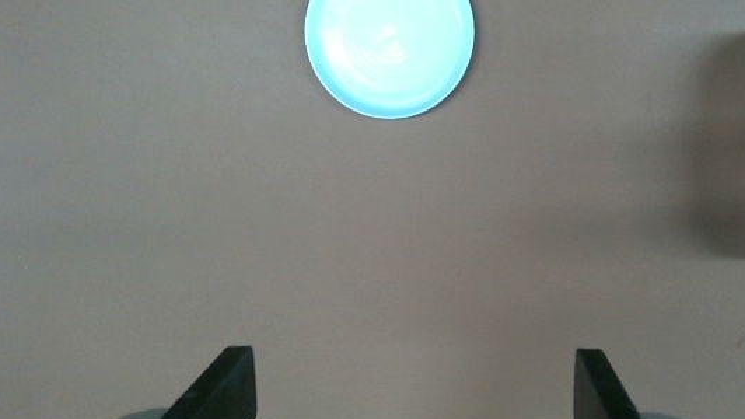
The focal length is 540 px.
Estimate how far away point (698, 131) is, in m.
0.61
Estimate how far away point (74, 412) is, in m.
0.70
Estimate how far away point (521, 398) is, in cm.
66.9
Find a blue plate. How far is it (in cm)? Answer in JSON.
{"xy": [390, 24], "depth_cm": 60.1}
